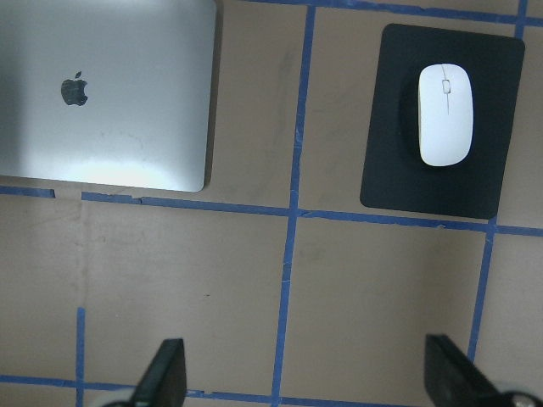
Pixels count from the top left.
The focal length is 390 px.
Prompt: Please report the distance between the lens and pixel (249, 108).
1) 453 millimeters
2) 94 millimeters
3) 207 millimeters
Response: 1)

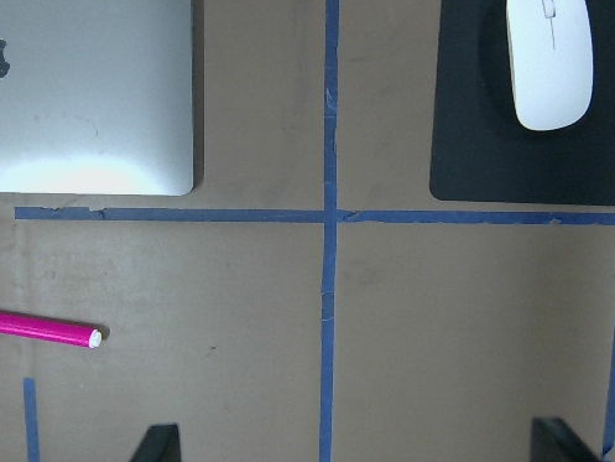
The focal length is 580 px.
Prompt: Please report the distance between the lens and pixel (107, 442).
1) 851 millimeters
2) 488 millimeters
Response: 2)

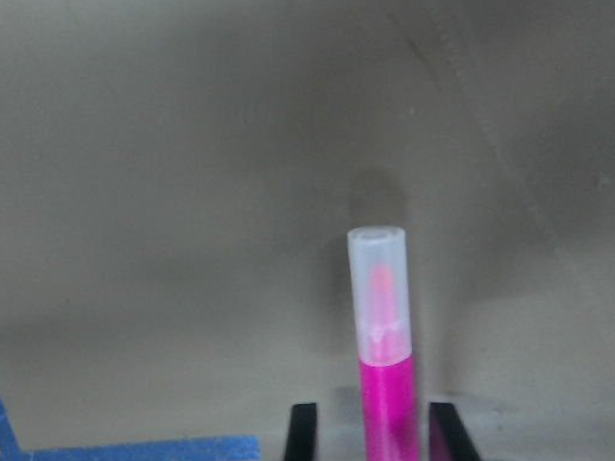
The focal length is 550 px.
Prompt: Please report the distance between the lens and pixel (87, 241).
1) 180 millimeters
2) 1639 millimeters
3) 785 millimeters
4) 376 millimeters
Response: 1)

